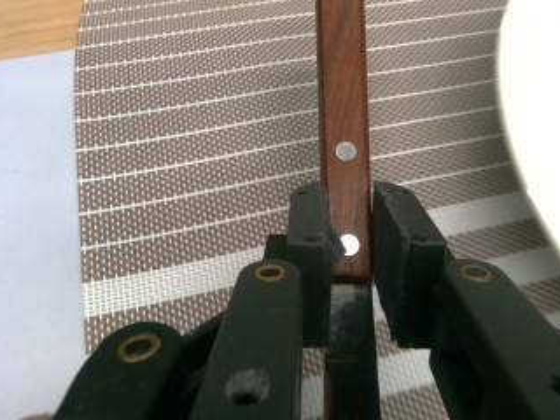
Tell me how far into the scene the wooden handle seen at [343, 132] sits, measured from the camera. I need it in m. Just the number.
0.100
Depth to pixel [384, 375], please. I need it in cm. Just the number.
11.9
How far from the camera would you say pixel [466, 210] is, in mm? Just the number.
137
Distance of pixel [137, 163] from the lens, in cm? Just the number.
14.9
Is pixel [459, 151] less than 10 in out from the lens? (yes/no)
yes
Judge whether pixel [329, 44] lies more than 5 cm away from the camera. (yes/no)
yes
